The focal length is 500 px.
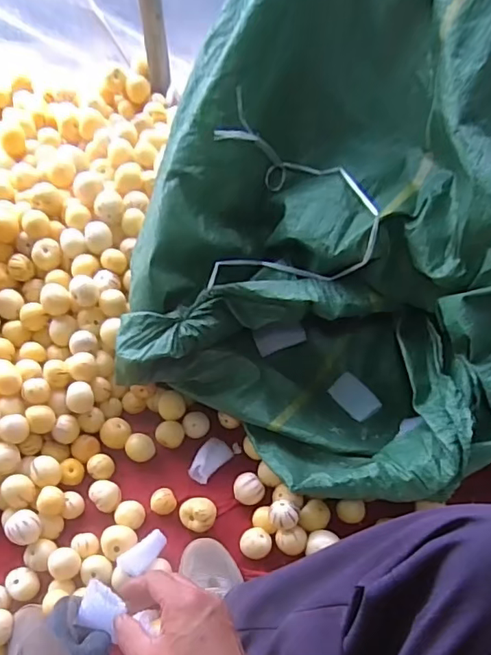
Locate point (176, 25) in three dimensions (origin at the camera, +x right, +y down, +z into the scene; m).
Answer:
(-0.173, -0.640, 1.382)

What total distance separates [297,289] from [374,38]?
0.350m

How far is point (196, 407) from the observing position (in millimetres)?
905

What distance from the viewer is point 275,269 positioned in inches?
34.27

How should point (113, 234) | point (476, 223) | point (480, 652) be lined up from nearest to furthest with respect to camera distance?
point (480, 652)
point (476, 223)
point (113, 234)

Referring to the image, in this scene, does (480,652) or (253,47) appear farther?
(253,47)

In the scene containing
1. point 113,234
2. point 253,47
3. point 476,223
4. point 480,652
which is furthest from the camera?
point 113,234

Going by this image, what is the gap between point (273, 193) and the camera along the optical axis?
0.952 m

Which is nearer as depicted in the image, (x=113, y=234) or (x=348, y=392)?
(x=348, y=392)

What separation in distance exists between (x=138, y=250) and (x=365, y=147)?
0.385m

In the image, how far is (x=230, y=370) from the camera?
0.865 m

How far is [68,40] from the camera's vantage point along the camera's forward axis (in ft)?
4.671

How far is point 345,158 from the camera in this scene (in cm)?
91.7

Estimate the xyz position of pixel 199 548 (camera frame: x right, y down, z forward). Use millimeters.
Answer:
(-71, 336, 700)

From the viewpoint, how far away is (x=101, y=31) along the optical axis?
1440mm

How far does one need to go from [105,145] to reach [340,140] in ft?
1.663

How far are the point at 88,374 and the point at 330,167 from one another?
1.703ft

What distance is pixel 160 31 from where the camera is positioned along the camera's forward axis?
1.296 m

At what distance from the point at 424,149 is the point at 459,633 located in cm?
72.4

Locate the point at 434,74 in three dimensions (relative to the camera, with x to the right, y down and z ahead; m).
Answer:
(0.249, -0.316, 0.844)

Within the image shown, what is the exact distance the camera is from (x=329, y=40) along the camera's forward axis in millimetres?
868

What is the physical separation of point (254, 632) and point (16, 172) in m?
0.981

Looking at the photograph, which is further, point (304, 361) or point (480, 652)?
point (304, 361)
